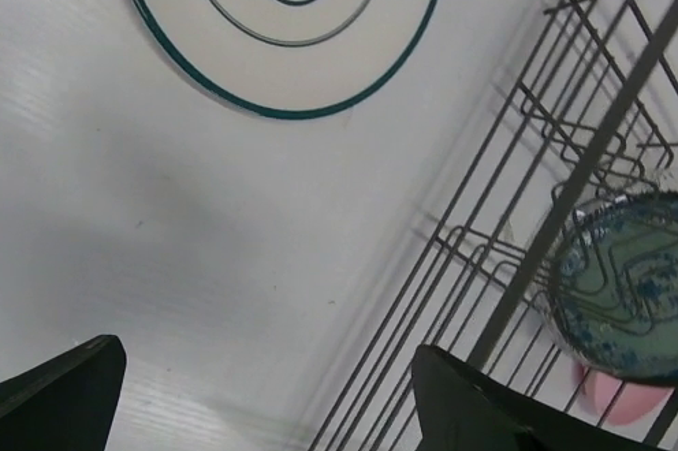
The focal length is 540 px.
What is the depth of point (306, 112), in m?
0.289
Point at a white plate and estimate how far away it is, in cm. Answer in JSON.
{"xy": [291, 38], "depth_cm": 27.4}
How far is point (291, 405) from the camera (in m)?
0.359
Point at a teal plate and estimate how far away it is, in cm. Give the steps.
Location: (637, 271)
Endpoints: (635, 196), (635, 381)
Apparent size = 381 - 196 = 185 px
Physical size ≈ 14.4 cm
Distance = focal length * physical size / apparent size = 540 * 14.4 / 185 = 42.0 cm
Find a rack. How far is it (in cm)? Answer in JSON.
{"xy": [485, 248], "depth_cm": 37.1}
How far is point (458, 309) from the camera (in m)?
0.404
